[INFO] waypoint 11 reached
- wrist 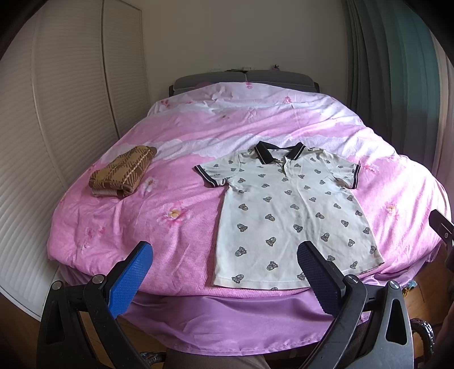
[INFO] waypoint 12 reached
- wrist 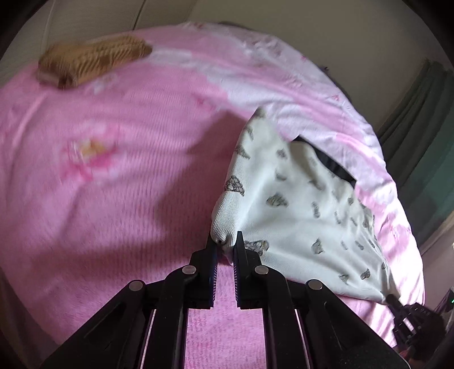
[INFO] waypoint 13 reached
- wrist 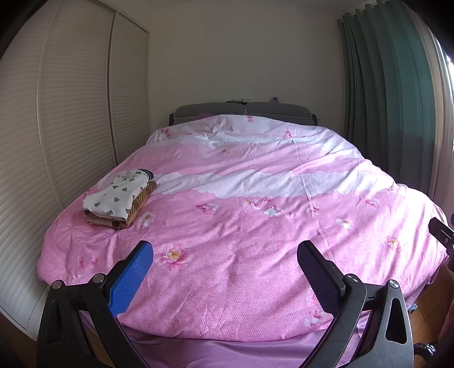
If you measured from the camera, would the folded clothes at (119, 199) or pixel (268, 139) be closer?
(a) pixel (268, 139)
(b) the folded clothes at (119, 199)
b
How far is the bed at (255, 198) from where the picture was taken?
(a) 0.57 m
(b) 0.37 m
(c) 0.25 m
a
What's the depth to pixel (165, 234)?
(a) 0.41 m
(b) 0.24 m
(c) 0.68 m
a
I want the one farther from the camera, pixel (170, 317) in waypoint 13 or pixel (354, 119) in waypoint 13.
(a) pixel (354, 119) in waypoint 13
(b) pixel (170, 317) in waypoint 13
a
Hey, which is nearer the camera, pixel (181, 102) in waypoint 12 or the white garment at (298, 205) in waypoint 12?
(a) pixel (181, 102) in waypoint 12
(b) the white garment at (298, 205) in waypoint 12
b
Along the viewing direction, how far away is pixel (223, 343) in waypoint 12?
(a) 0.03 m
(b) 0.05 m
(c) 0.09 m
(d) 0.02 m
c
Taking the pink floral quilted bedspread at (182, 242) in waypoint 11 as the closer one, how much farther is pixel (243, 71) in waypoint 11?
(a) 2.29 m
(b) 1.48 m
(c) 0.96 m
b
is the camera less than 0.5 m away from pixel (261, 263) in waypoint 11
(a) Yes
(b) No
a
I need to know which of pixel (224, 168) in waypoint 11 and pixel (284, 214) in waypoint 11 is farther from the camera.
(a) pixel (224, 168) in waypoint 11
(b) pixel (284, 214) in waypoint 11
a
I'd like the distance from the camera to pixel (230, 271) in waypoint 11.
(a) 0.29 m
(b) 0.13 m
a
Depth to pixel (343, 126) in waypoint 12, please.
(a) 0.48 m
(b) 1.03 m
a
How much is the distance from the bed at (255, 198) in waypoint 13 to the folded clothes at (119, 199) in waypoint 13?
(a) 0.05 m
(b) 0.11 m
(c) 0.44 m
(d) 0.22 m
c
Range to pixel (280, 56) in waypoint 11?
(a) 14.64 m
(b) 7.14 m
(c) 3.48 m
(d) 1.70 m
d
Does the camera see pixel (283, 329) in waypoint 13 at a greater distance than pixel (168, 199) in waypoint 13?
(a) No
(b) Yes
a
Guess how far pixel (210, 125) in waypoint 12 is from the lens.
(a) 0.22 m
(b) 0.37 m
a
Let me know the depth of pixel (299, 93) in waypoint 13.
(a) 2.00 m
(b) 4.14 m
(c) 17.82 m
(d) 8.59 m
a
